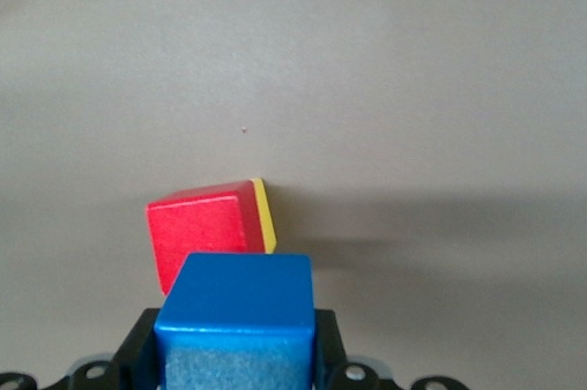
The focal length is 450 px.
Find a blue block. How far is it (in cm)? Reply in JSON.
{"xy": [236, 320], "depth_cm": 13.1}
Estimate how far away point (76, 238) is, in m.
0.336
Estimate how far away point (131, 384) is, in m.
0.120
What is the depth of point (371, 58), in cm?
29.5
